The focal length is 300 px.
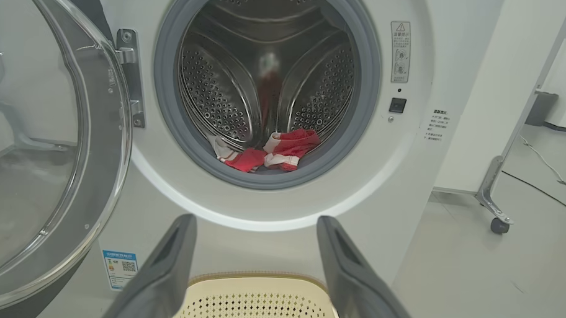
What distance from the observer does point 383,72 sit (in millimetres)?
449

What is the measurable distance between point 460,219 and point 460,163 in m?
0.207

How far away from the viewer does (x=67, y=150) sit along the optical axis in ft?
1.040

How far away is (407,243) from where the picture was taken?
0.545 metres

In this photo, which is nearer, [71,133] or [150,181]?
[71,133]

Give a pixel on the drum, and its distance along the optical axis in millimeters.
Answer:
[231,81], 709 millimeters

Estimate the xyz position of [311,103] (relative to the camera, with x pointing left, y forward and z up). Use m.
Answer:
(-0.072, 0.790, 0.138)

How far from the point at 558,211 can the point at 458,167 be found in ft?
1.905

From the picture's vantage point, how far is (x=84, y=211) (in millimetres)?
300

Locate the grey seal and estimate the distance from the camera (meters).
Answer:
(169, 93), 0.454 meters

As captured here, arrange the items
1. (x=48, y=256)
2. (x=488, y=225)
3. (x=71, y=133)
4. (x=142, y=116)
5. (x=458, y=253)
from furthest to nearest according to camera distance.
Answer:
(x=488, y=225) > (x=458, y=253) > (x=142, y=116) > (x=71, y=133) > (x=48, y=256)

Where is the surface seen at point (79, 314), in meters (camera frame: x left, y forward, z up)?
(0.410, 0.542, -0.312)

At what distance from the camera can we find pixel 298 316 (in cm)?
55.8

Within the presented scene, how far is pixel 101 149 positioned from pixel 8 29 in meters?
0.135

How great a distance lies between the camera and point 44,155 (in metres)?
0.294

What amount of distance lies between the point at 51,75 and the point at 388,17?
394 mm

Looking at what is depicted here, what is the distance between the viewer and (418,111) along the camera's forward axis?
0.463 metres

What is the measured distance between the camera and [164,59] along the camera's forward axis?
1.437ft
